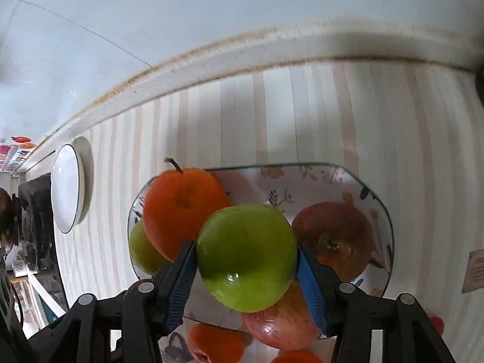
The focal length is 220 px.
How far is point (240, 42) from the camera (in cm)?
17.3
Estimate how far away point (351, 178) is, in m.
0.152
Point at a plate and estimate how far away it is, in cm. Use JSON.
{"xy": [67, 178], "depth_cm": 34.1}
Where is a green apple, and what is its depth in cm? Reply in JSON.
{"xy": [246, 245], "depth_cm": 9.9}
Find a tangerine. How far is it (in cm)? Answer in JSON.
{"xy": [181, 199], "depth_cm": 14.9}
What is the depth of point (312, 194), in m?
0.178
